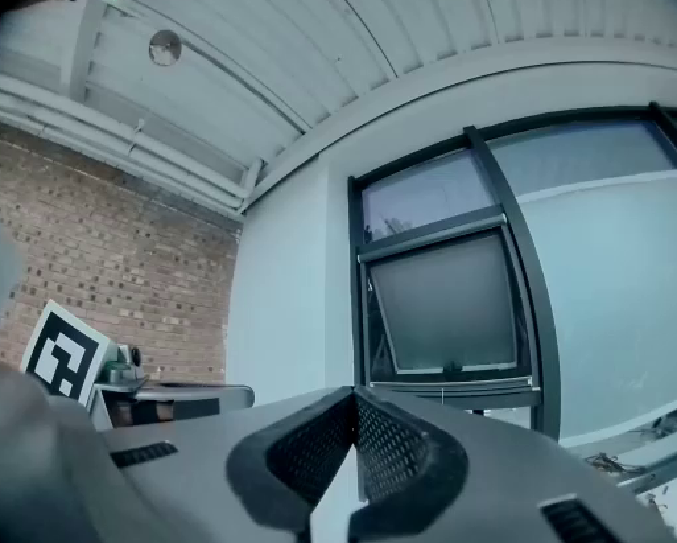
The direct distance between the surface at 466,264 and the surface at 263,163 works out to 189cm.
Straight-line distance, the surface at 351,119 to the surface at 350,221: 71cm.
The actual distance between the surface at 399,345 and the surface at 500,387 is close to 69cm.
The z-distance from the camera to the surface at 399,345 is 125cm.
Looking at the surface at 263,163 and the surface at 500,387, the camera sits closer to the surface at 500,387.
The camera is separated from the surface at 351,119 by 120cm.
